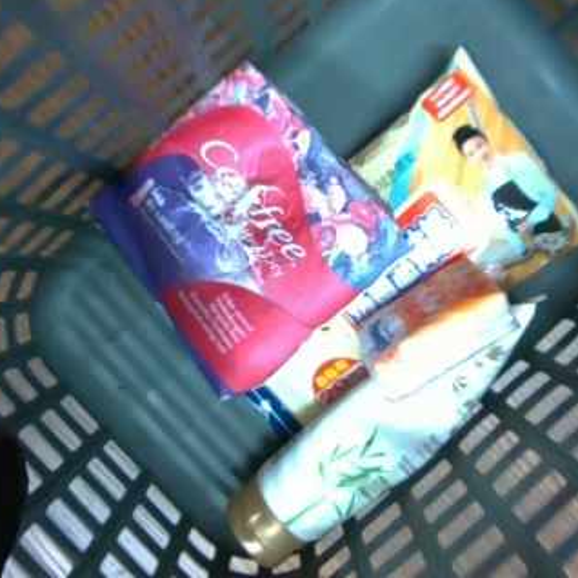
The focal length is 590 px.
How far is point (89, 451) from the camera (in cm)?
31.8
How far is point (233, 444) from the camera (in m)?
0.365
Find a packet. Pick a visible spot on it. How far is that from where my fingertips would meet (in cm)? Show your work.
Where the fingertips would meet: at (318, 461), depth ~ 9.5 cm
Packet: at (453, 162), depth ~ 32.0 cm
Forward = object depth - fingertip depth = 32.0 - 9.5 = 22.5 cm
Right of the fingertips ~ 7.1 cm
Down from the fingertips ~ -8.2 cm
Straight-line distance = sqrt(forward**2 + right**2 + down**2) = sqrt(22.5**2 + 7.1**2 + (-8.2)**2) = 25.0 cm
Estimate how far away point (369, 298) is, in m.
0.330
